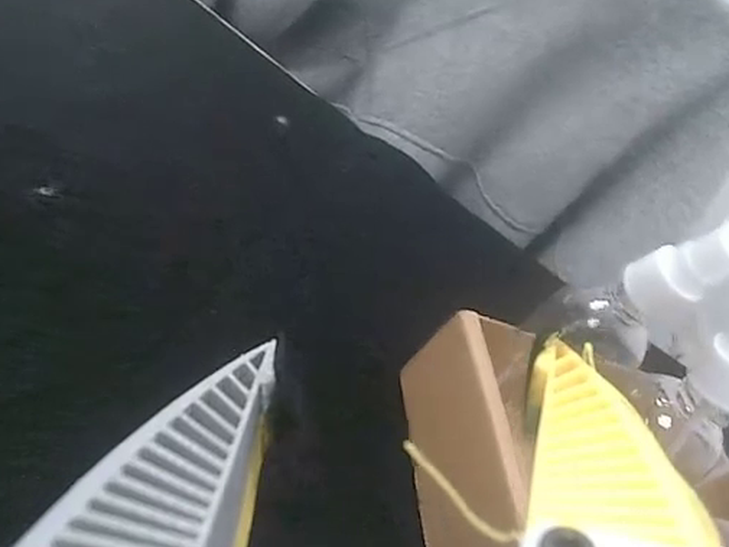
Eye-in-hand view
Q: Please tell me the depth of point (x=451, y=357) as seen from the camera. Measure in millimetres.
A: About 289 mm from the camera.
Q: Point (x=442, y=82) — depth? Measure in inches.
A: The depth is 24.7 in.
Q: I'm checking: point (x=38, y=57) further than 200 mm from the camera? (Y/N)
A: Y
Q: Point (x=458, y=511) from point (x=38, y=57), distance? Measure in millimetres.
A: I get 296 mm.
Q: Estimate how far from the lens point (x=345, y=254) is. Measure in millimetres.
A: Maybe 362 mm.
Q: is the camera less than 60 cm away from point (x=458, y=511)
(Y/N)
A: Y
